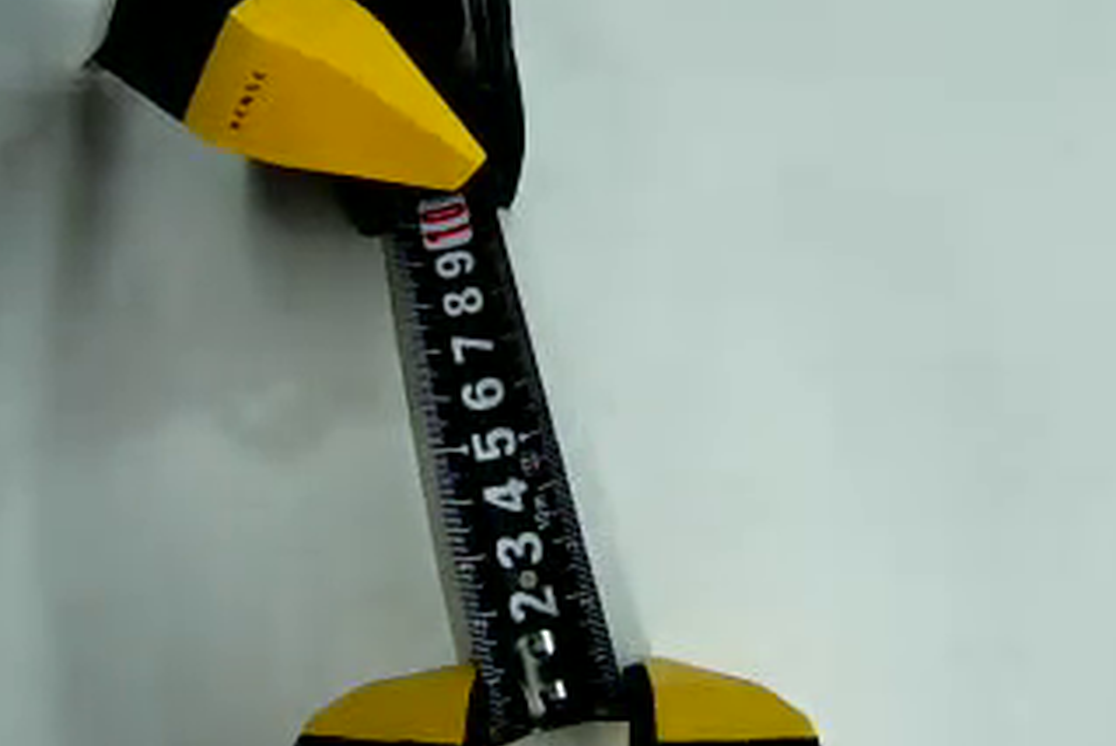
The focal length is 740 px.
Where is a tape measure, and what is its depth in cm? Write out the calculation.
Pixel: (509, 541)
Edges: (424, 483), (559, 447)
Span in pixels = sqrt((559 - 424)^2 + (483 - 447)^2) = 140 px
Actual span: about 2.3 cm
Depth = focal length * actual span / span in pixels = 740 * 2.3 / 140 = 12.2 cm
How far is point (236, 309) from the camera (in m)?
0.15
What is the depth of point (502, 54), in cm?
14.1
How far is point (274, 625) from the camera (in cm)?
12.6
